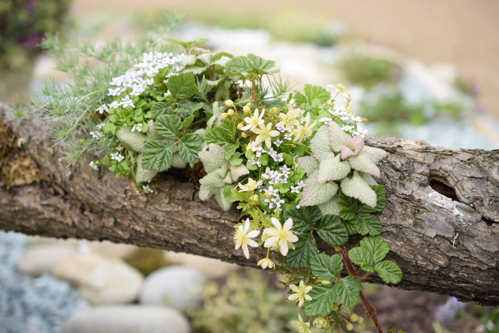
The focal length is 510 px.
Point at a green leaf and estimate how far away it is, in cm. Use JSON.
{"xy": [224, 137], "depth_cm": 43.7}
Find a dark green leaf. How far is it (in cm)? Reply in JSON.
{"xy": [303, 217], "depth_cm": 42.1}
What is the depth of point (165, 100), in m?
0.470
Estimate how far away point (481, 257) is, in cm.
41.5
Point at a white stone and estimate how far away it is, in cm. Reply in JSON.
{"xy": [101, 278], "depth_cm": 94.4}
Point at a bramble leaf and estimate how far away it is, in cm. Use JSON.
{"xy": [302, 251], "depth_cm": 42.2}
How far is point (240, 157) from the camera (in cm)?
44.4
